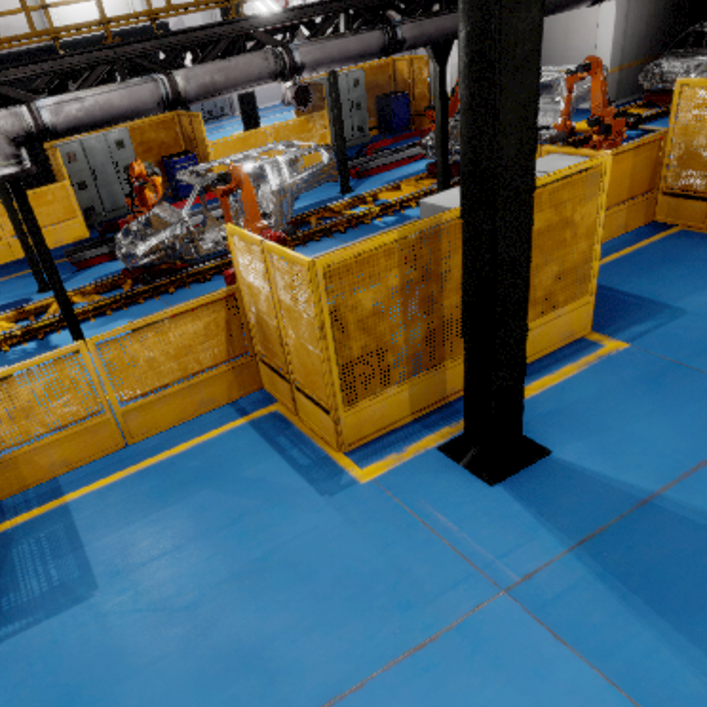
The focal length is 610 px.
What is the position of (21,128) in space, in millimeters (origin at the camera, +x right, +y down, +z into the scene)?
(-4518, -2989, 8328)

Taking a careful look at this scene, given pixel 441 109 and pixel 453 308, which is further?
pixel 441 109

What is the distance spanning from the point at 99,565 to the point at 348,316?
3528 millimetres

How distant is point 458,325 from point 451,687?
4042mm

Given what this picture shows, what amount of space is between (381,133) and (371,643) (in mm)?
21125

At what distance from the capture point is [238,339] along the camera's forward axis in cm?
790

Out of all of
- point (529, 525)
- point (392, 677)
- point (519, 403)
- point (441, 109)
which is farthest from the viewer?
point (441, 109)

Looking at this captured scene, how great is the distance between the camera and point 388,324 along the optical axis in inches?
259

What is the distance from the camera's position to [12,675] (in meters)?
4.59

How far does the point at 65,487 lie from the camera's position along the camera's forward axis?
269 inches

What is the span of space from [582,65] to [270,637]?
45.8 feet

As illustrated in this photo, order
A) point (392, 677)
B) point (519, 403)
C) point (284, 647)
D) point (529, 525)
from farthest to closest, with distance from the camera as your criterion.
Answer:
point (519, 403) > point (529, 525) > point (284, 647) > point (392, 677)

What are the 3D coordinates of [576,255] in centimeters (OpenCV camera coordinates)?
(267, -112, 790)

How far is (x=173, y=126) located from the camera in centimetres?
1914

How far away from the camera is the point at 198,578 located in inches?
211

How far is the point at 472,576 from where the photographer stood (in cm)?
509

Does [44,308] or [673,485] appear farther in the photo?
[44,308]

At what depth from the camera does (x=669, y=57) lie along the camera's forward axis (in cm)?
1989

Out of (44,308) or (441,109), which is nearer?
(44,308)

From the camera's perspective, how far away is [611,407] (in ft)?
23.1

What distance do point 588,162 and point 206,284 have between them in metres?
7.41

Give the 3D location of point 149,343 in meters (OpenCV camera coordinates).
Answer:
(-2.49, -0.09, 7.23)

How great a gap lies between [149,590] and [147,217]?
9382mm
